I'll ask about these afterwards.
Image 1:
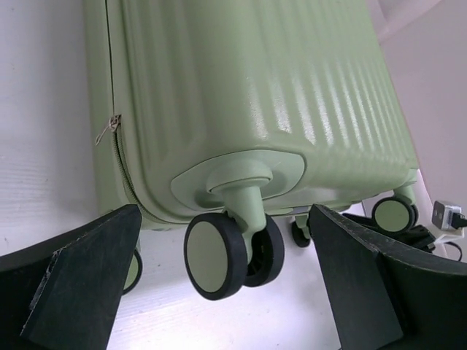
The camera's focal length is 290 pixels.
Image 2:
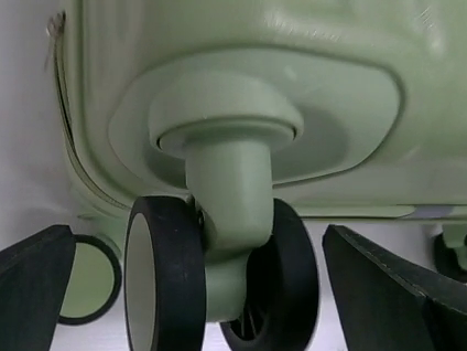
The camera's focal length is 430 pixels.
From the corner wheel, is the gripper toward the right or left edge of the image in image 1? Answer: Left
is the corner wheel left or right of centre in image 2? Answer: Left
